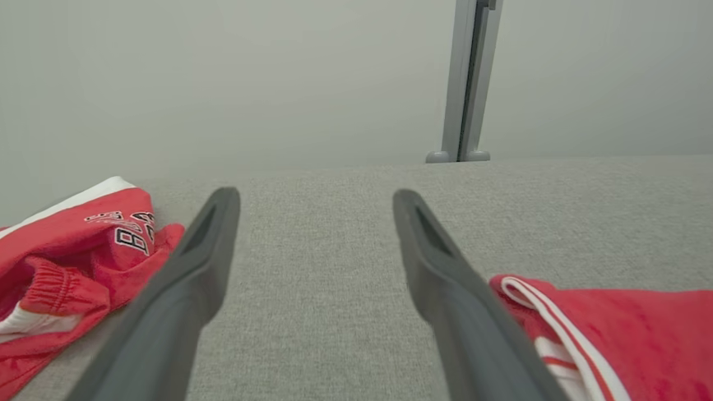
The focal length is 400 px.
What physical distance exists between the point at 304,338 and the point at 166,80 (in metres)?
0.548

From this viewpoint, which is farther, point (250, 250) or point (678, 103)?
point (678, 103)

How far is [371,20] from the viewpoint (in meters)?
0.579

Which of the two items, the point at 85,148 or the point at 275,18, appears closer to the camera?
the point at 275,18

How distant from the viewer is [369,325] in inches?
9.09

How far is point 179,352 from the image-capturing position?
0.217 feet

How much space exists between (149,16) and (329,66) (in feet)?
0.926

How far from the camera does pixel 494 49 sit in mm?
614

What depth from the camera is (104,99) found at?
62.2cm

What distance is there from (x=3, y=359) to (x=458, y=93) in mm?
630

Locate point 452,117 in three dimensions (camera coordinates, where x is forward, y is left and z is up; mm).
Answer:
(673, -160, 140)

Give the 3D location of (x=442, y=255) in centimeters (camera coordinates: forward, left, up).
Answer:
(8.5, -1.7, -1.1)

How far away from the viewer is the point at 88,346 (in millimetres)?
222

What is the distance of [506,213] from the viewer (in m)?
0.322

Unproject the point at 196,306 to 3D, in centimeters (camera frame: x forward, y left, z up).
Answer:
(7.3, 3.0, -2.0)

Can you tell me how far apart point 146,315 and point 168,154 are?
0.693m

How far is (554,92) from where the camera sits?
2.149 feet

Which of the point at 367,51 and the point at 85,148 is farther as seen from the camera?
the point at 85,148

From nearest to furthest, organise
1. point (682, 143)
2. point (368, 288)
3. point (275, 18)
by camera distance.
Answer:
point (368, 288) → point (275, 18) → point (682, 143)

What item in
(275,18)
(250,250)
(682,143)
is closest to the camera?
(250,250)

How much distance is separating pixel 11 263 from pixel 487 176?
1.191 feet

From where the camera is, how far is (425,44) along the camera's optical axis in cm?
60.2

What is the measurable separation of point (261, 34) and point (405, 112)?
0.858 ft
